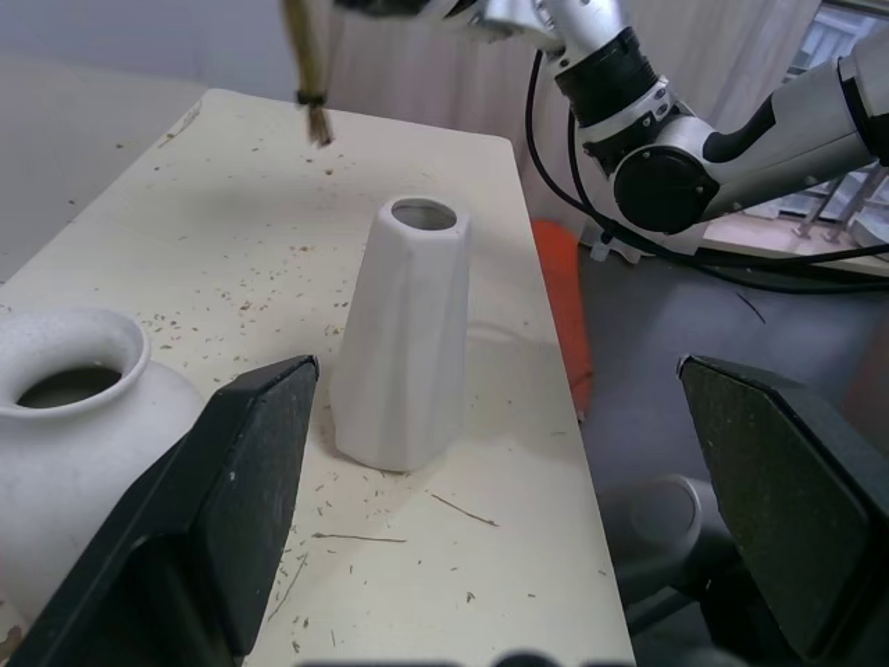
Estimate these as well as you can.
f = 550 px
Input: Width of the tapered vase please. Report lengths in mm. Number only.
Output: 58
